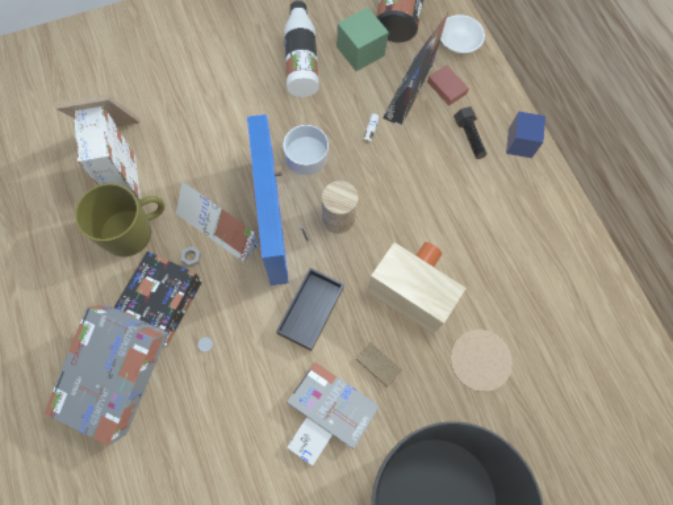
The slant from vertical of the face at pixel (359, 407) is 75 degrees.
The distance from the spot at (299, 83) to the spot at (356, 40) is 0.12 meters.
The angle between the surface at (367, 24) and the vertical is 90 degrees.
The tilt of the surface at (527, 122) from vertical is 90 degrees.
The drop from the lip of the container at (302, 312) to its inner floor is 0.02 meters.
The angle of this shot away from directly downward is 19 degrees.
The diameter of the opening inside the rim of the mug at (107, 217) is 0.08 meters.
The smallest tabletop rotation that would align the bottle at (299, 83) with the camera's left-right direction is 86 degrees.
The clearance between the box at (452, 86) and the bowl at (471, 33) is 0.03 meters.
